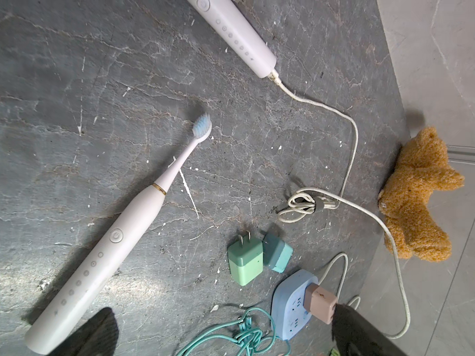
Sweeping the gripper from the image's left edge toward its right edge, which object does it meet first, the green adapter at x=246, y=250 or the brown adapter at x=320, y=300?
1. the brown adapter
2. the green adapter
2

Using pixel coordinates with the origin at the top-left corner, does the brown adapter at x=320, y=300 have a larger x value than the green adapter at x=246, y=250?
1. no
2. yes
2

